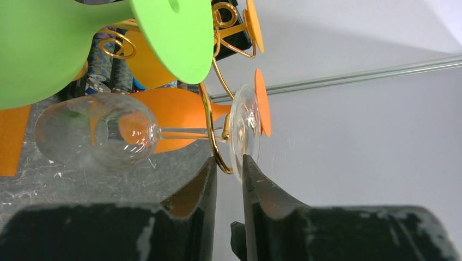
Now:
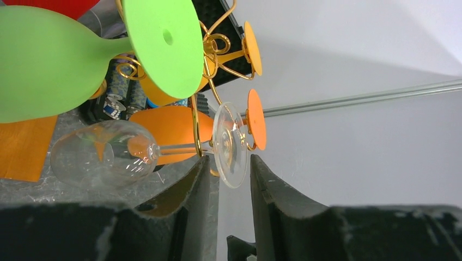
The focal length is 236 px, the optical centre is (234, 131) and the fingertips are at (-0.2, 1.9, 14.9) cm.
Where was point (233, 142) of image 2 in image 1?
[246, 131]
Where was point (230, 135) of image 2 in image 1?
[243, 123]
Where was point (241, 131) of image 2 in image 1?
[255, 118]
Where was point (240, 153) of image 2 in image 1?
[252, 142]
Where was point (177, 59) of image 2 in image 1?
[186, 32]
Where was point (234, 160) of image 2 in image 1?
[246, 150]
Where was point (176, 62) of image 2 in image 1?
[184, 35]
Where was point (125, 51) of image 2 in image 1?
[115, 21]
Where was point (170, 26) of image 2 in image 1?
out of view
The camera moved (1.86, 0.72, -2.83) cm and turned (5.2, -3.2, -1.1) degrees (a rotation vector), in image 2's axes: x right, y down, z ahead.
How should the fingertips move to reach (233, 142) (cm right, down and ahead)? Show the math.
In image 1: (246, 131)
Lens distortion: small
With the camera's turn undone = (246, 131) rotated by (-5.2, 3.2, 1.1) degrees = (259, 153)
Disparity in x = 259 - 233 = 26 px
Pixels from centre = 259 - 234 = 25 px
Depth = (focal length * move right - pixels from centre * move ahead) / disparity = (236 * 1.86 - 25 * (-2.83)) / 26 = (438.96 - (-70.75)) / 26 = 509.71 / 26 = 19.6 cm
Right of the camera = (x - centre x) * depth / focal length = (233 - 234) * 19.6 / 236 = -0.1 cm
Down from the camera = (y - centre y) * depth / focal length = (142 - 131) * 19.6 / 236 = 0.9 cm
Offset = (right, down, depth) - fingertips = (-0.1, 0.9, 19.6) - (-0.2, 1.9, 14.9) = (0.1, -1.0, 4.7) cm
Would the fingertips close on that exact spot? no
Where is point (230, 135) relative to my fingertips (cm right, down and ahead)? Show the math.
In image 1: (243, 123)
Lens distortion: small
With the camera's turn undone = (243, 123) rotated by (-5.2, 3.2, 1.1) degrees = (256, 145)
Disparity in x = 256 - 230 = 26 px
Pixels from centre = 256 - 234 = 22 px
Depth = (focal length * move right - pixels from centre * move ahead) / disparity = (236 * 1.86 - 22 * (-2.83)) / 26 = (438.96 - (-62.26)) / 26 = 501.22 / 26 = 19.3 cm
Right of the camera = (x - centre x) * depth / focal length = (230 - 234) * 19.3 / 236 = -0.3 cm
Down from the camera = (y - centre y) * depth / focal length = (135 - 131) * 19.3 / 236 = 0.3 cm
Offset = (right, down, depth) - fingertips = (-0.3, 0.3, 19.3) - (-0.2, 1.9, 14.9) = (-0.1, -1.6, 4.4) cm
Would the fingertips close on that exact spot? no
